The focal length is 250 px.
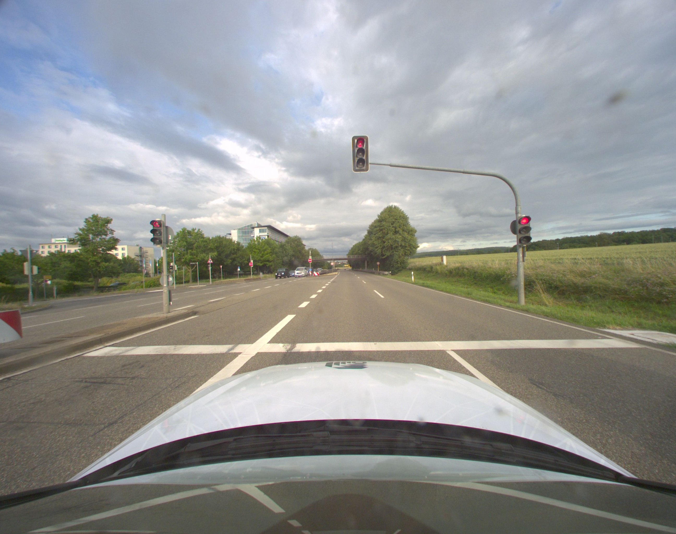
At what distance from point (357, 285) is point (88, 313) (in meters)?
16.0

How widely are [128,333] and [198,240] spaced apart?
1885 inches

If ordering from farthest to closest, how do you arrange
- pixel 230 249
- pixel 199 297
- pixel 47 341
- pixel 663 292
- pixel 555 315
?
pixel 230 249 → pixel 199 297 → pixel 663 292 → pixel 555 315 → pixel 47 341

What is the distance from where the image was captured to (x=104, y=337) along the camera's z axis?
551 cm

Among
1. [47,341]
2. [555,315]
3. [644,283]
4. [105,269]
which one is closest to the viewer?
[47,341]

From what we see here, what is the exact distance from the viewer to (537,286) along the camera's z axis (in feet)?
42.2

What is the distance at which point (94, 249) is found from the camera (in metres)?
41.6

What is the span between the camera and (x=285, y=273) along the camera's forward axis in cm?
4805

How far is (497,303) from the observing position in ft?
32.5

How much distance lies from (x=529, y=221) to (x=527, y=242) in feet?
2.67

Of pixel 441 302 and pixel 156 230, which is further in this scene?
pixel 441 302

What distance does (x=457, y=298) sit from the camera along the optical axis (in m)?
11.8

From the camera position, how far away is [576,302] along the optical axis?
1042 cm

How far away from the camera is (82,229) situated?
42717 millimetres

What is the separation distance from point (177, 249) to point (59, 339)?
48.6 metres

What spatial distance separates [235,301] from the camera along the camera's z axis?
12411 millimetres

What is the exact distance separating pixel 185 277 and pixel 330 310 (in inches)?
2812

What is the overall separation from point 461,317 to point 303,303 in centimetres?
618

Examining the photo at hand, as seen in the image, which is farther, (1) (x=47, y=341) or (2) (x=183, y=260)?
(2) (x=183, y=260)

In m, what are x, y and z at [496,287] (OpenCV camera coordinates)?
(9.75, 1.41, 16.03)

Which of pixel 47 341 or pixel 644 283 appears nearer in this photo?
pixel 47 341

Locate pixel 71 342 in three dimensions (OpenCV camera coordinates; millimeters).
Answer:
(-5474, 1535, 5098)

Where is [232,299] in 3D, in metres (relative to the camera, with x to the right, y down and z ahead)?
(-5.79, 1.77, 13.31)
